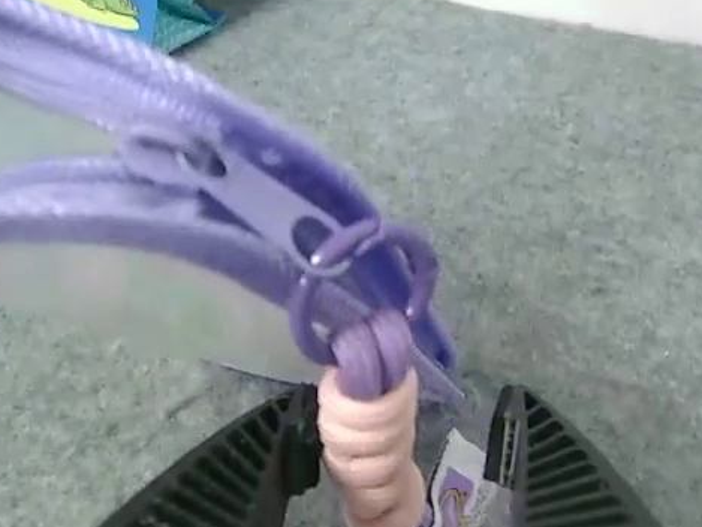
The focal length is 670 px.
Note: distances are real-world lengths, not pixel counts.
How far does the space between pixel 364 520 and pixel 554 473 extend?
0.133 feet

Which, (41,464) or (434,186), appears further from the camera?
(434,186)

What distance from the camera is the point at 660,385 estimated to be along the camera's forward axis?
0.831 ft

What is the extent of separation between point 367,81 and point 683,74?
18.1 centimetres

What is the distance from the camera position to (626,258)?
29.6 centimetres

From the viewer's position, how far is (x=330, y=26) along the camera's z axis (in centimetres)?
47.0

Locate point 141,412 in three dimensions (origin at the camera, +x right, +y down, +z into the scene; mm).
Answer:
(-87, 62, 283)

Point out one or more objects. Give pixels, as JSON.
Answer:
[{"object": "slider", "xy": [240, 198]}]

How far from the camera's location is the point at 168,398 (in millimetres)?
285

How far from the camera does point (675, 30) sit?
15.56 inches

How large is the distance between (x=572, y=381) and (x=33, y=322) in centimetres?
24.5

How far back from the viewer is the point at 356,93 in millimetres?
411

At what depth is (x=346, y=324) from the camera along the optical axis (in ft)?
0.379

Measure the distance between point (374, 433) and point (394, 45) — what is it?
370 mm

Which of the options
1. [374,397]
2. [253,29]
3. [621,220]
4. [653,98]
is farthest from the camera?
[253,29]

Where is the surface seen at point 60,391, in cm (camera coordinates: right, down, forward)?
(-12.5, 5.5, 29.7)

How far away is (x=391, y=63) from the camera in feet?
1.402

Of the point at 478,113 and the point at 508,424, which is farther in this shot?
the point at 478,113
